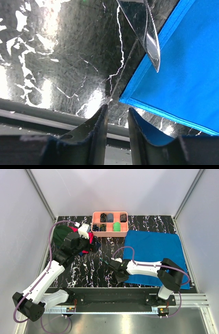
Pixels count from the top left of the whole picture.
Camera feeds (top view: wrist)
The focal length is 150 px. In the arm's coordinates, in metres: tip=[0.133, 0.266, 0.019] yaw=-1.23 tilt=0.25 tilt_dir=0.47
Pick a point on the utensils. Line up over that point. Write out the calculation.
Utensils: at (144, 31)
Going straight down, the gripper lands at: (117, 102)
Error right in the image: about 0.021 m
Error up in the image: about 0.073 m
Image right, in the arm's axes = (cos(yaw), sin(yaw)) = (cos(-1.23), sin(-1.23)) = (0.334, -0.942)
Image up, in the arm's axes = (-sin(yaw), cos(yaw)) = (0.942, 0.334)
Move = error right * image right + error up * image up = 0.021 * (0.334, -0.942) + 0.073 * (0.942, 0.334) = (0.076, 0.005) m
Goal = tip + move = (0.133, 0.266) + (0.076, 0.005) = (0.209, 0.271) m
Distance to move = sqrt(0.076^2 + 0.005^2) = 0.076 m
Lined up to begin with (within 0.02 m)? 0.076 >= 0.02, so no
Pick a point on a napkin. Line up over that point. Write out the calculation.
Napkin: at (202, 74)
Going straight down, the gripper lands at: (117, 102)
Error right in the image: about 0.077 m
Error up in the image: about 0.035 m
Image right, in the arm's axes = (cos(yaw), sin(yaw)) = (cos(-1.23), sin(-1.23)) = (0.334, -0.942)
Image up, in the arm's axes = (-sin(yaw), cos(yaw)) = (0.942, 0.334)
Move = error right * image right + error up * image up = 0.077 * (0.334, -0.942) + 0.035 * (0.942, 0.334) = (0.059, -0.061) m
Goal = tip + move = (0.133, 0.266) + (0.059, -0.061) = (0.192, 0.205) m
Distance to move = sqrt(0.059^2 + (-0.061)^2) = 0.085 m
Lined up to begin with (within 0.02 m)? 0.085 >= 0.02, so no
